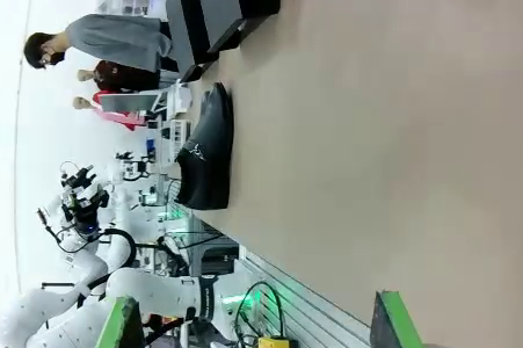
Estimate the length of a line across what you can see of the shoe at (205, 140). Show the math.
Real size ≈ 27.0 cm
Edge pixels: (200, 210), (210, 89)
Size in the image = √((210 - 200)² + (210 - 89)²) = 121 px
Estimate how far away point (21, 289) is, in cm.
459.7
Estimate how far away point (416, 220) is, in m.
0.321
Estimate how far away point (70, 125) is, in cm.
483.0
